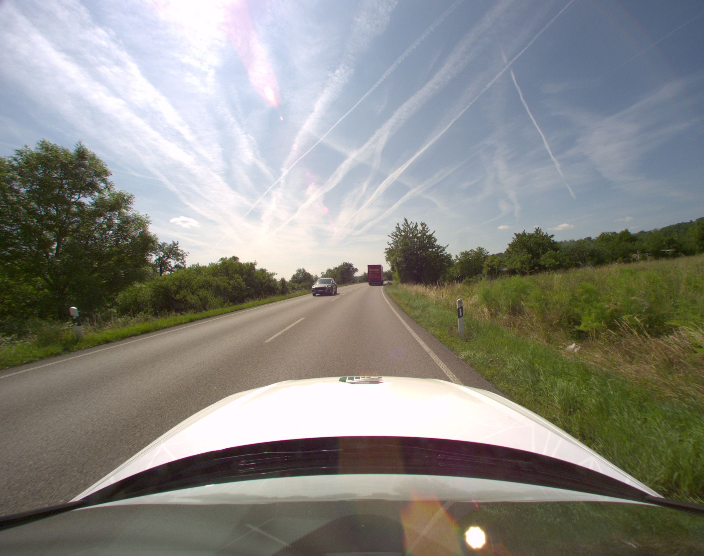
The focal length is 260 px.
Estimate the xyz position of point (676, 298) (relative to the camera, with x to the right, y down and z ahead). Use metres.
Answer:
(6.14, 0.42, 5.06)

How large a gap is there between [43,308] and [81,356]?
12520 mm

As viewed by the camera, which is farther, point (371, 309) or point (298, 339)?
point (371, 309)

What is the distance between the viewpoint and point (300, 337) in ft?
22.5

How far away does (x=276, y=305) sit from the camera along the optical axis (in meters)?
16.2

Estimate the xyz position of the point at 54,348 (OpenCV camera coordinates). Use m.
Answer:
(-6.82, 1.61, 5.94)

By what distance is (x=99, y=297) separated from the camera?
567 inches

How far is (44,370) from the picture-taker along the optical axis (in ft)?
15.7

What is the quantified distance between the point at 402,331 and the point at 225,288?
67.3ft

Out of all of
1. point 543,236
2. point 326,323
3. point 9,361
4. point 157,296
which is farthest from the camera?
point 543,236

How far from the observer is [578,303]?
257 inches

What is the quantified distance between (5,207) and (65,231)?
2117 mm

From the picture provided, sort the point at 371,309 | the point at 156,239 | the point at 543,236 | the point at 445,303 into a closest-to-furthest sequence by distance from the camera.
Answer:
the point at 445,303 → the point at 371,309 → the point at 156,239 → the point at 543,236

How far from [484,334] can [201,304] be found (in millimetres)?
21946

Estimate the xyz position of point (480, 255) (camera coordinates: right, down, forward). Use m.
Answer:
(25.41, -4.36, 54.40)

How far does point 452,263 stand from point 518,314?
92.1 feet

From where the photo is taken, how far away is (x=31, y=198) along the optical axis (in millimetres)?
12242

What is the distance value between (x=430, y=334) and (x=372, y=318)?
328 centimetres

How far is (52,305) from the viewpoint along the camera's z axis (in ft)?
42.3

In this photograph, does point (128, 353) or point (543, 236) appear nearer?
point (128, 353)

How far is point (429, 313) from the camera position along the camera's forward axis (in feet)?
31.7

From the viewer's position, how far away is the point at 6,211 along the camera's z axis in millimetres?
13769

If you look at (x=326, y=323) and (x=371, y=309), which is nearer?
(x=326, y=323)
